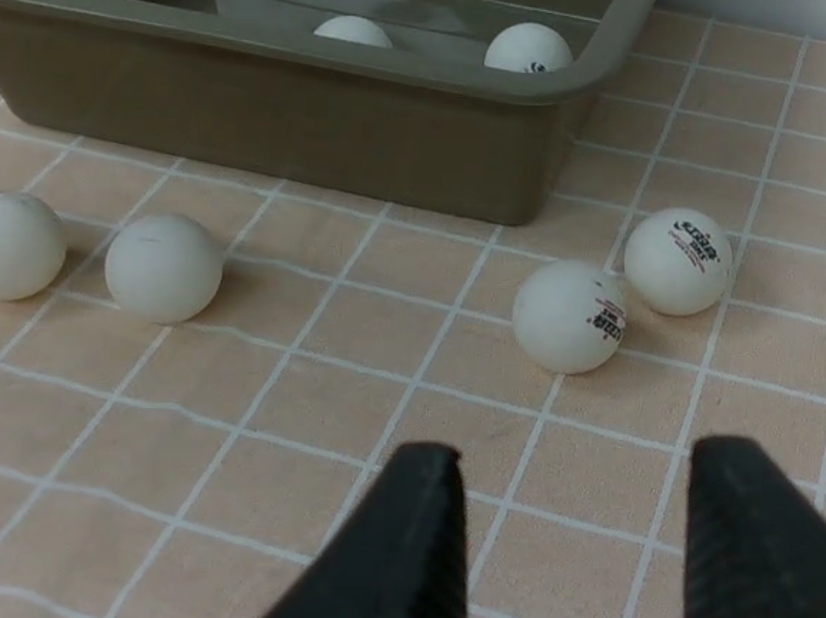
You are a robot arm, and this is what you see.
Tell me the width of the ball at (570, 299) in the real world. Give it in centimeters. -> 3.9
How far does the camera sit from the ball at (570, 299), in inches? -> 17.5
